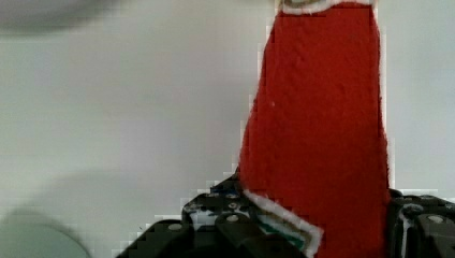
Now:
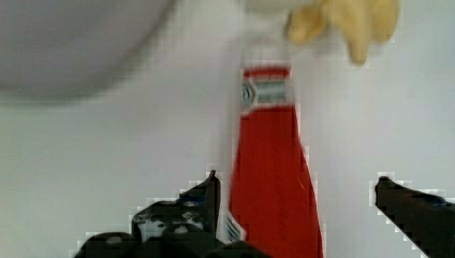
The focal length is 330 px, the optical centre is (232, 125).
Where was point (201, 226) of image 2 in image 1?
on the gripper
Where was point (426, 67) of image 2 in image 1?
out of view
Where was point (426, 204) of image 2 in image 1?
on the gripper
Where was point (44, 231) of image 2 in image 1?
out of view
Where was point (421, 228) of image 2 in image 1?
on the gripper
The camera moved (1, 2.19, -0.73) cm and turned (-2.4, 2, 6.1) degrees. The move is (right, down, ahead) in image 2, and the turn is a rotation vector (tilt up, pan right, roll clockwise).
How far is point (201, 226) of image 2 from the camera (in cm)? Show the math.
In image 1: it moves with the camera, so can't triangulate
Depth ≈ 10.6 cm
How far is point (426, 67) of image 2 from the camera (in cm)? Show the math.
In image 1: out of view, so can't triangulate
Depth ≈ 26.3 cm
